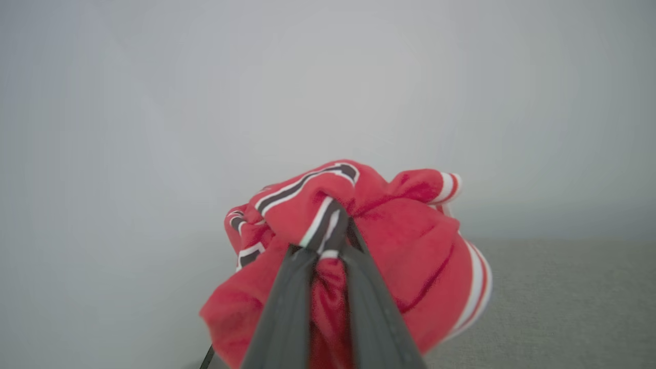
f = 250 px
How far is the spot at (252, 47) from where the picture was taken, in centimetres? Somewhere near 42.3 centimetres.
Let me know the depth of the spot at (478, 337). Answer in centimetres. 28.1 centimetres or so.
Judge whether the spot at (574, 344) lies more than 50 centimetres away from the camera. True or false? false
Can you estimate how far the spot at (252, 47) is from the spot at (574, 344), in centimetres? I get 59.4 centimetres.
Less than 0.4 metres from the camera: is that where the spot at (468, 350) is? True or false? true
